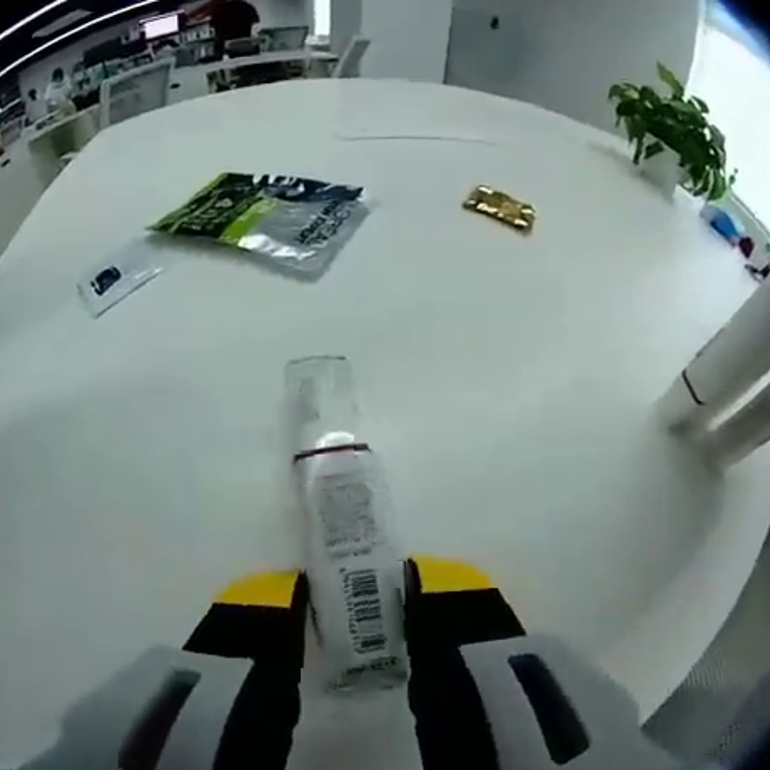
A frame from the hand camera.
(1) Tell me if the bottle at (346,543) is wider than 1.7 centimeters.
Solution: yes
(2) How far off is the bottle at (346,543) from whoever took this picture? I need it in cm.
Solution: 9.9 centimeters
